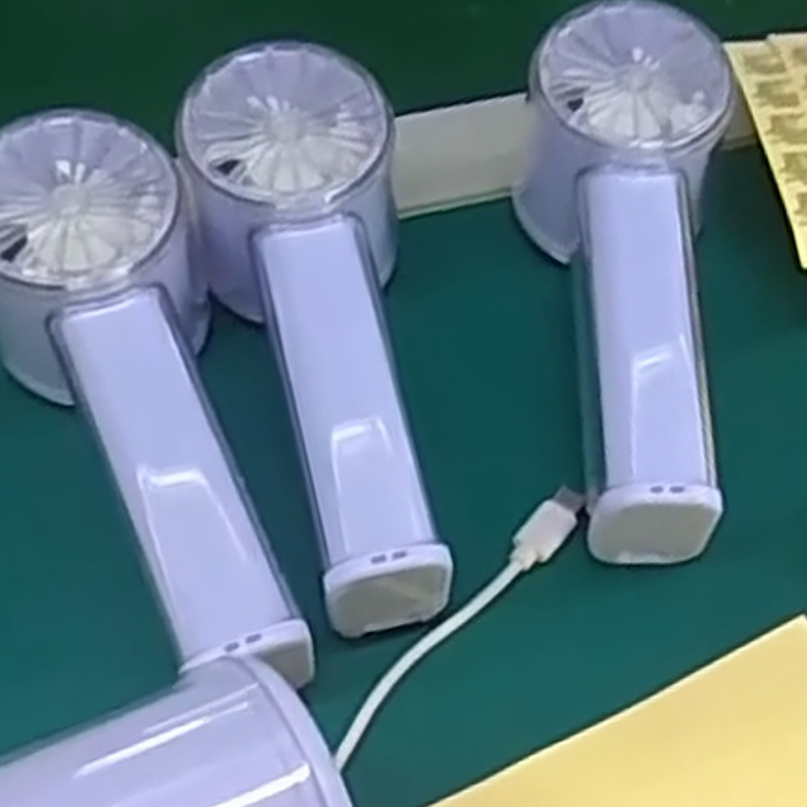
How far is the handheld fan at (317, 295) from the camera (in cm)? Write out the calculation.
Endpoints: (258, 42), (399, 629)
Actual size ≈ 15.8 cm
Size in the image = √((399 - 258)² + (629 - 42)²) = 604 px
Focal length ≈ 1280 px
Depth = focal length × actual size / size in the image = 1280 × 15.8 / 604 = 33.5 cm
